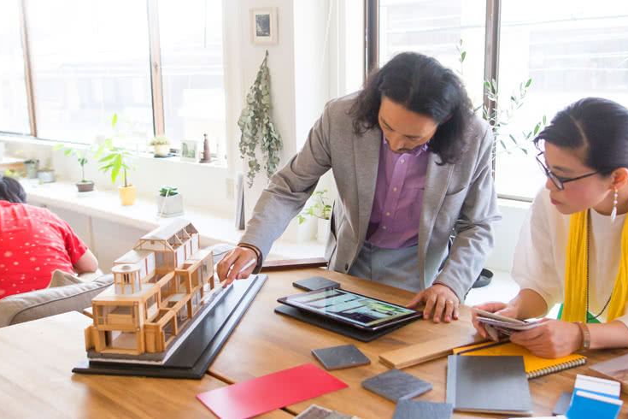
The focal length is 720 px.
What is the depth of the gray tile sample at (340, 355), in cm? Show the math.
Edges: (311, 351), (370, 362)
Physical size ≈ 11.6 cm
Size in pixels = √((370 − 311)² + (362 − 351)²) = 60 px
Distance = focal length × physical size / size in pixels = 720 × 11.6 / 60 = 139.2 cm
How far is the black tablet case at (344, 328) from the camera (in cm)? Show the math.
Edges: (274, 309), (419, 320)
Physical size ≈ 31.6 cm
Size in pixels = √((419 − 274)² + (320 − 309)²) = 145 px
Distance = focal length × physical size / size in pixels = 720 × 31.6 / 145 = 156.9 cm
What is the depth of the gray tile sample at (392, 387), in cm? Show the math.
Edges: (361, 384), (432, 387)
Physical size ≈ 12.5 cm
Size in pixels = √((432 − 361)² + (387 − 384)²) = 71 px
Distance = focal length × physical size / size in pixels = 720 × 12.5 / 71 = 126.8 cm
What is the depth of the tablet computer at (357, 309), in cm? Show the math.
Edges: (277, 299), (420, 315)
Physical size ≈ 32.5 cm
Size in pixels = √((420 − 277)² + (315 − 299)²) = 144 px
Distance = focal length × physical size / size in pixels = 720 × 32.5 / 144 = 162.5 cm
